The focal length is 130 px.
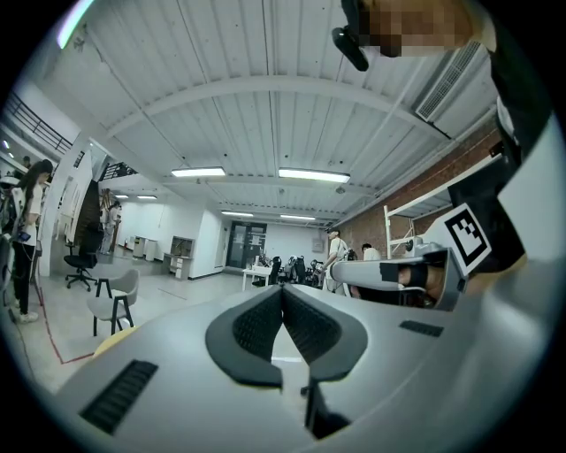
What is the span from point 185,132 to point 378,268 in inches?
109.04

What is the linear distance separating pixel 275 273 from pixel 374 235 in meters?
2.607

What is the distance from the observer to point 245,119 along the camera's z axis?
1.559m

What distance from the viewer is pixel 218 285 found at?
11.927 ft

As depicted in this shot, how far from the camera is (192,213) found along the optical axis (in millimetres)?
3946

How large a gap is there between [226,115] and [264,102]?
0.574 metres

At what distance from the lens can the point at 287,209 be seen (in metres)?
4.912

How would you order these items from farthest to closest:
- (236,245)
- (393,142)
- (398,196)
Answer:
1. (236,245)
2. (398,196)
3. (393,142)

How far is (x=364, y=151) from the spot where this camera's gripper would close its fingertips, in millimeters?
2299

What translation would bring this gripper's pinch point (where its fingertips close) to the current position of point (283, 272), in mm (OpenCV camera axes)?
(78, 1622, 4286)

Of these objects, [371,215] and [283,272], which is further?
[283,272]

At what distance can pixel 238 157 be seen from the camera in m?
2.385

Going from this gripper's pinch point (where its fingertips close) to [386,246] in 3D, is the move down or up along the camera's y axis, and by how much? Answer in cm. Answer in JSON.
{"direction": "down", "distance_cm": 45.8}

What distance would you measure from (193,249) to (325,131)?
176.70 inches

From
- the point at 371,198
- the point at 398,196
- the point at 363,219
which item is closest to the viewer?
the point at 398,196

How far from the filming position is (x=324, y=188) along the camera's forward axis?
290.8 centimetres

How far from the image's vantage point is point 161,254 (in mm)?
3525

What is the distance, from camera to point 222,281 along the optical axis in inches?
159.07

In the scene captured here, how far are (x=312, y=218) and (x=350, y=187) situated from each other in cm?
194.1

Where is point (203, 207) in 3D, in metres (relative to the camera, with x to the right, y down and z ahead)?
(-2.530, -0.511, 4.027)

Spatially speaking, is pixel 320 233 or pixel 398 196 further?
pixel 320 233

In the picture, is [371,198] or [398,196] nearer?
[398,196]

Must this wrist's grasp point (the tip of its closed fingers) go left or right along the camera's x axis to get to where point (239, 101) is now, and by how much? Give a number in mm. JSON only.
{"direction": "left", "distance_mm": 523}

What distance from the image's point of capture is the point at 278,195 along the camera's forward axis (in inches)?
154.65

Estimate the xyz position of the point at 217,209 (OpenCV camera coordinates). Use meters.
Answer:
(-2.400, -0.527, 4.815)

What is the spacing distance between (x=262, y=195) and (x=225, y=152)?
6.397ft

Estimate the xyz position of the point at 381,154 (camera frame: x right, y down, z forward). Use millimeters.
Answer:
(1745, -1192, 1845)
